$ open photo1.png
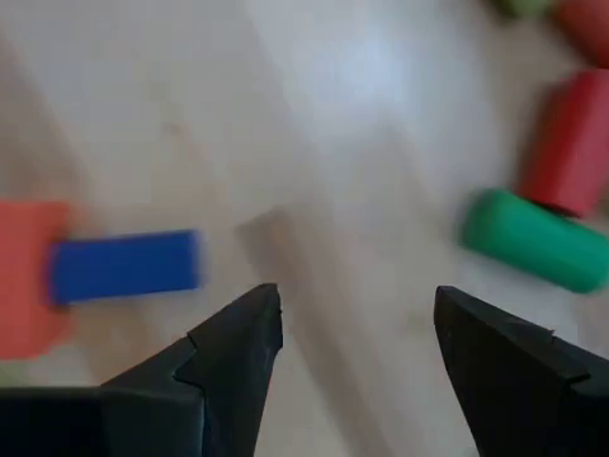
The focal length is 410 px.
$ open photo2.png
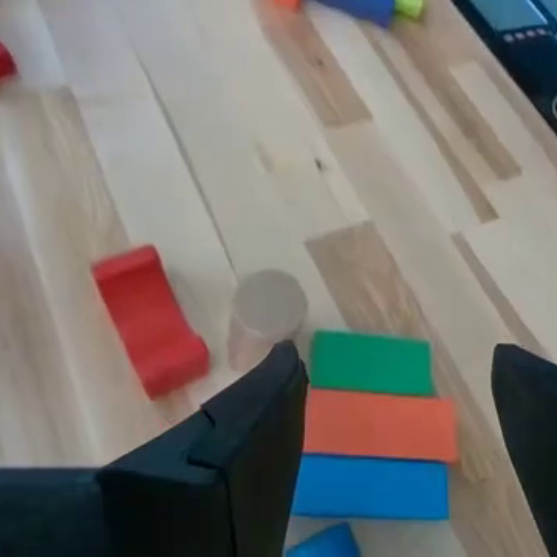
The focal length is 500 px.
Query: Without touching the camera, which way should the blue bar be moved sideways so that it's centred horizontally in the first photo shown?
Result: right
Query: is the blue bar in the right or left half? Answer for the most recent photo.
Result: right
